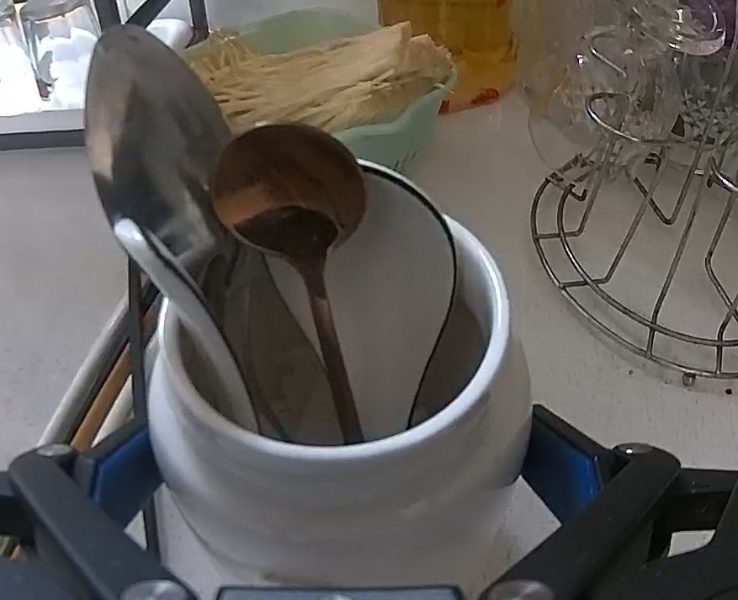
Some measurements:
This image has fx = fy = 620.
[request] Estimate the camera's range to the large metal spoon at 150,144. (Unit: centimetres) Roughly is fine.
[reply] 9 cm
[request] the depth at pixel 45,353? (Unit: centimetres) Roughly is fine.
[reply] 26 cm
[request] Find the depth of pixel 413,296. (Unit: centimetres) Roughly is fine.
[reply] 11 cm
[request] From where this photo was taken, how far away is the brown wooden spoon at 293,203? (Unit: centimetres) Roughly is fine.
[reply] 10 cm
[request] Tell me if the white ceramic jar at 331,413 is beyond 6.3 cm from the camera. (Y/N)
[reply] Y
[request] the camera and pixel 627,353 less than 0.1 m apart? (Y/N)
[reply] N
